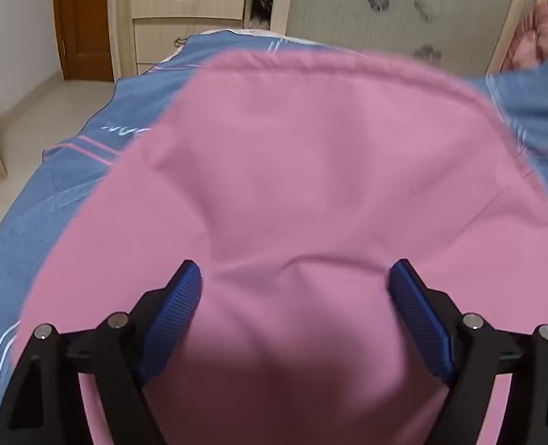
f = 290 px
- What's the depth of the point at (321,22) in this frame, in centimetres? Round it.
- 71 centimetres from the camera.
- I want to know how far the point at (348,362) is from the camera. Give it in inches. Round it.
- That's 4 inches.
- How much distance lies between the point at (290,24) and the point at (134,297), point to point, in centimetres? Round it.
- About 88 centimetres.
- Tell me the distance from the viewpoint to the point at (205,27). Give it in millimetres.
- I'd say 796 millimetres.
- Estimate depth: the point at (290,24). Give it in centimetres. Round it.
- Roughly 72 centimetres.
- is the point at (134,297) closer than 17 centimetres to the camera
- yes
